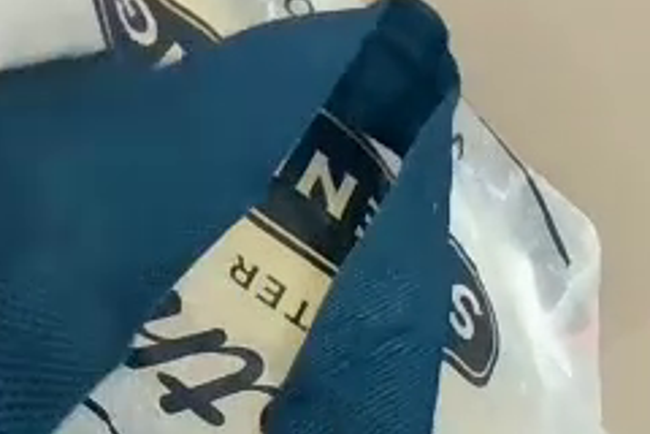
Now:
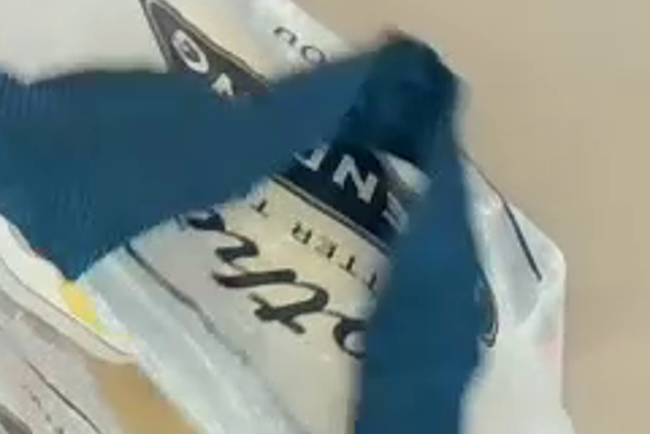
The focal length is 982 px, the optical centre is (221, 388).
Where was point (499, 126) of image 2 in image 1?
[521, 81]
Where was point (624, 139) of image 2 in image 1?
out of view
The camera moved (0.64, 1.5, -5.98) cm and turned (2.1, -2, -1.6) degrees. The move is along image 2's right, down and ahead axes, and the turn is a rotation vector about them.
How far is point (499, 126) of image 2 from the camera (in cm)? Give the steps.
In image 1: (521, 81)
Lens distortion: too large to triangulate
Depth by eye ≈ 39.5 cm
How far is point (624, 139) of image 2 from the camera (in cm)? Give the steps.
In image 1: out of view, so can't triangulate
Depth by eye ≈ 39.2 cm
